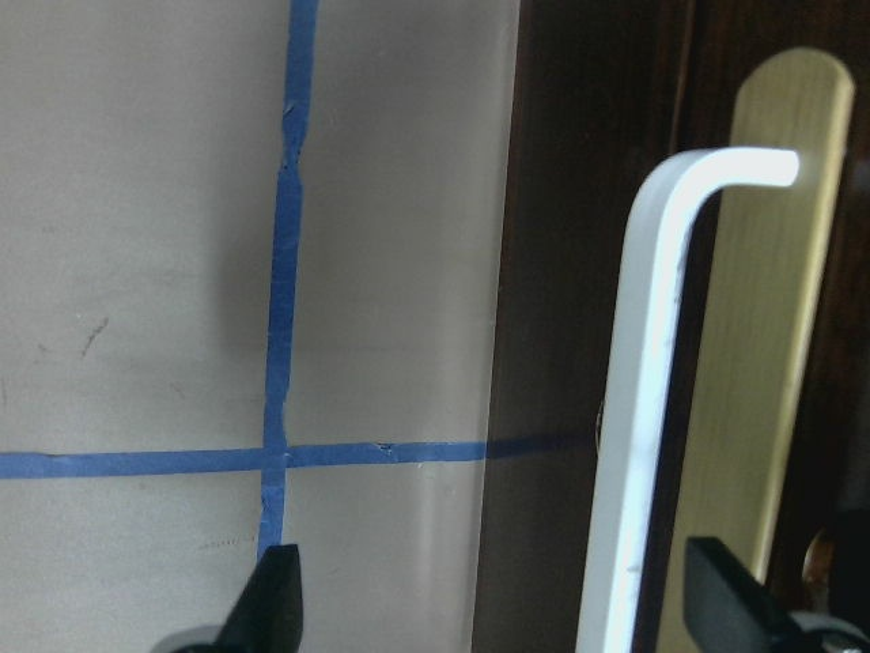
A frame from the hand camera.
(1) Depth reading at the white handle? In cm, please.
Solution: roughly 13.8 centimetres
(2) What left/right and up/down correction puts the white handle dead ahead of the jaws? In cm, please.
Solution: 3.5 centimetres to the right, 4.2 centimetres up
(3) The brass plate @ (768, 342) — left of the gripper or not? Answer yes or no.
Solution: no
